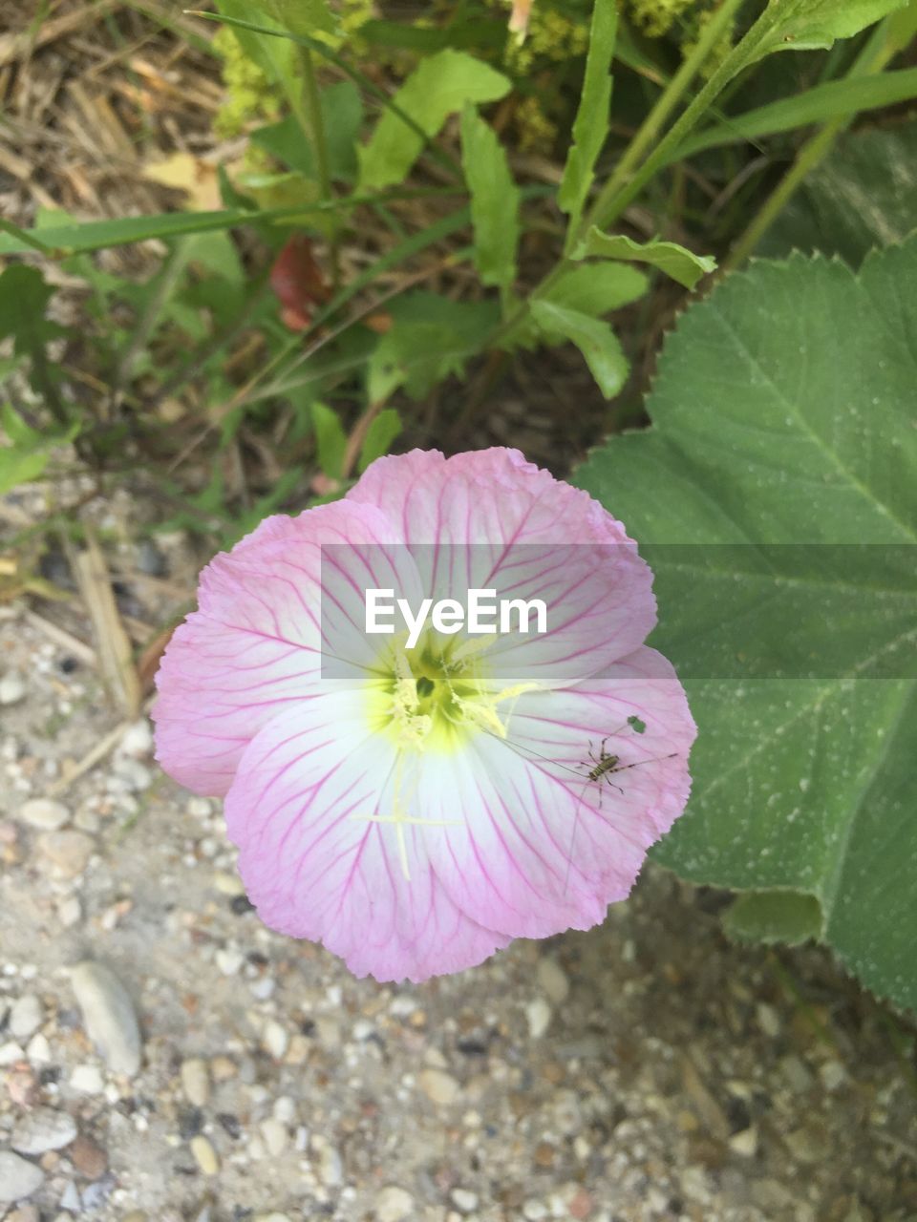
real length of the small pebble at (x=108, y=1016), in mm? Estimated 15mm.
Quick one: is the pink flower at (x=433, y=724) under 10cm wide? Yes.
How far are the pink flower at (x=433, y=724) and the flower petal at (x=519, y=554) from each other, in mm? I'd say 24mm.
